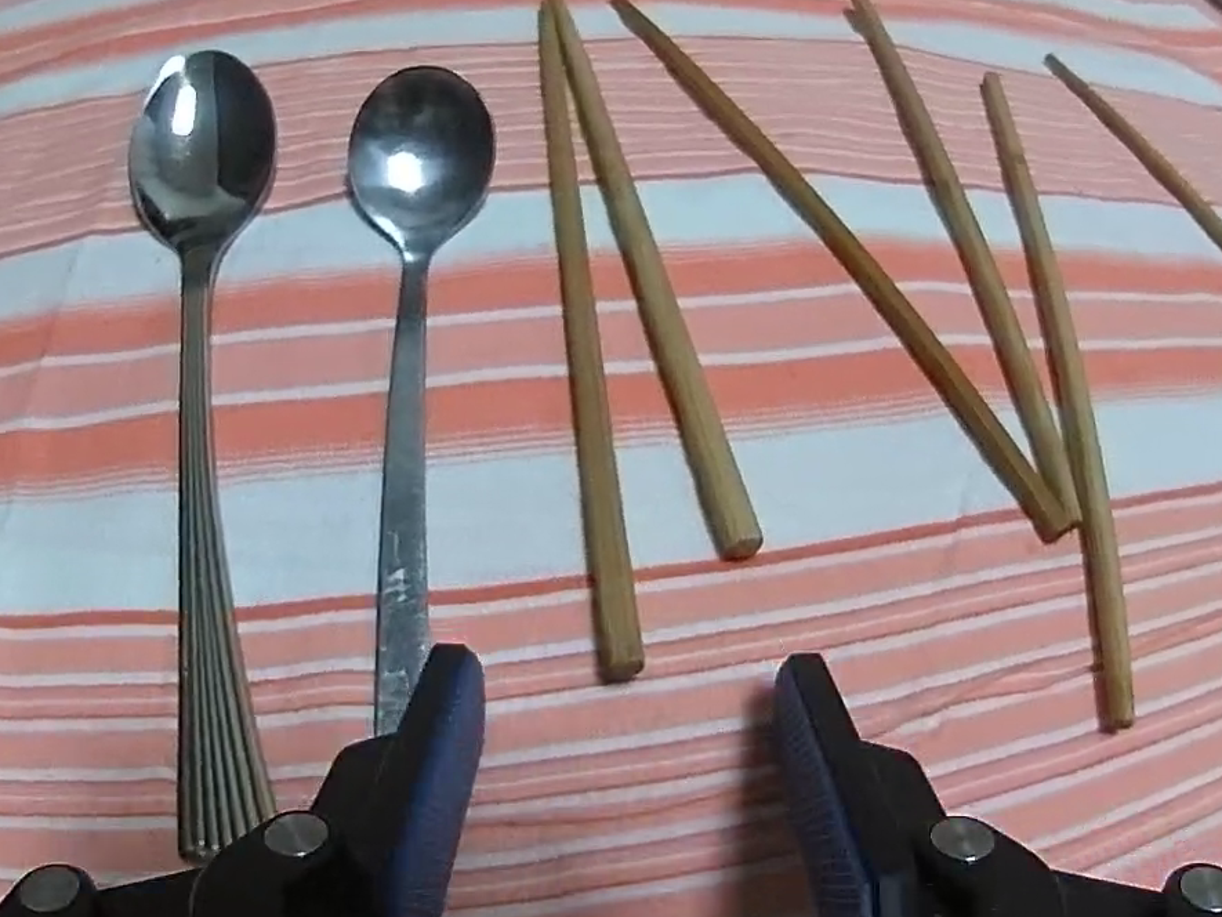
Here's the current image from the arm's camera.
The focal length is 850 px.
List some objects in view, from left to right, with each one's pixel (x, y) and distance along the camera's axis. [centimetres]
- metal spoon: [202, 148]; 18.1 cm
- metal spoon: [421, 162]; 18.3 cm

